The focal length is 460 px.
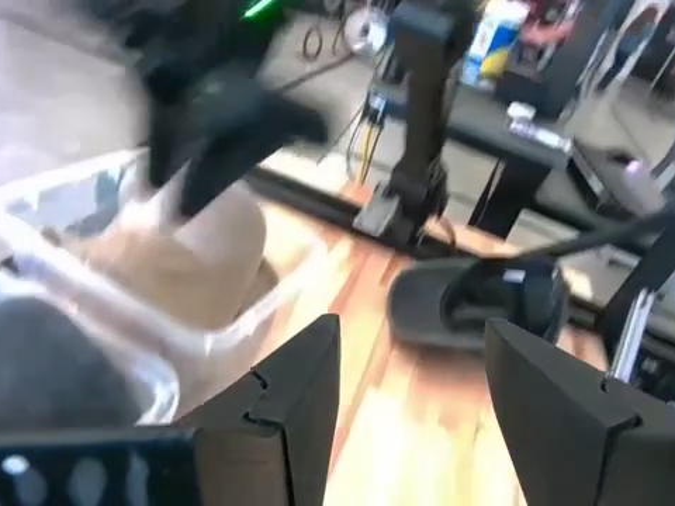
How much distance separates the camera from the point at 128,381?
321 mm

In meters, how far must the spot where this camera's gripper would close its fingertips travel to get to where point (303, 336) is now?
0.031

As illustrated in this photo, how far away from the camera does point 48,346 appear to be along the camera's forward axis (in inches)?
12.34

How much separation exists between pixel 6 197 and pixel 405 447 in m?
0.473

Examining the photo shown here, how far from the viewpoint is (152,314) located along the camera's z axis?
0.371 m

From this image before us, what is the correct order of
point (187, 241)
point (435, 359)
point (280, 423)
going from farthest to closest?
point (435, 359), point (187, 241), point (280, 423)

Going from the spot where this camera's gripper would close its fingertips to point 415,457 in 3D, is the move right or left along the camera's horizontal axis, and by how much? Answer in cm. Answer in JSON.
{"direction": "right", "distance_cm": 6.6}

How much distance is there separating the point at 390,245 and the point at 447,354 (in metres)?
0.212

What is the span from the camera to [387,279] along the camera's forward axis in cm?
72.1

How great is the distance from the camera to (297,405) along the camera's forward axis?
0.209ft

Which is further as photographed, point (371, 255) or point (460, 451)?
point (371, 255)

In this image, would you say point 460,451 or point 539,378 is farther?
point 460,451

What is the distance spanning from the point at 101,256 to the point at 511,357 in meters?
0.395

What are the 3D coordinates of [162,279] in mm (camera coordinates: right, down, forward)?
(-151, 23, 410)

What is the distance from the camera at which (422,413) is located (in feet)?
1.773

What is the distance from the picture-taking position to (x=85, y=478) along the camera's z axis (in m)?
0.037

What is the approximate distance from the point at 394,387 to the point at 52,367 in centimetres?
37.1

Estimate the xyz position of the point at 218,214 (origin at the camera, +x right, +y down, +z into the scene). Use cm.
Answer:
(-11.3, -3.7, 44.8)

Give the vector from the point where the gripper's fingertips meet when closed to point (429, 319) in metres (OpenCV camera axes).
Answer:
(0.099, 0.066, 0.468)

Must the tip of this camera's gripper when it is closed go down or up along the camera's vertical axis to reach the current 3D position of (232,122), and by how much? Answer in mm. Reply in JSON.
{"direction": "up", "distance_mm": 93}

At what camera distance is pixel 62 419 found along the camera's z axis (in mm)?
287

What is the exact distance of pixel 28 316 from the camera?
0.324m

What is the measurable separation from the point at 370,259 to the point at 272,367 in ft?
2.230

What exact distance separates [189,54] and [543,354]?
249 millimetres

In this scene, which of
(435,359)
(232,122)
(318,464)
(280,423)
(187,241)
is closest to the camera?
(280,423)

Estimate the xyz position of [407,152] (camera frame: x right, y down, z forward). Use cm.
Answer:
(9.4, -13.4, 60.3)

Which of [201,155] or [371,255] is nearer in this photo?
[201,155]
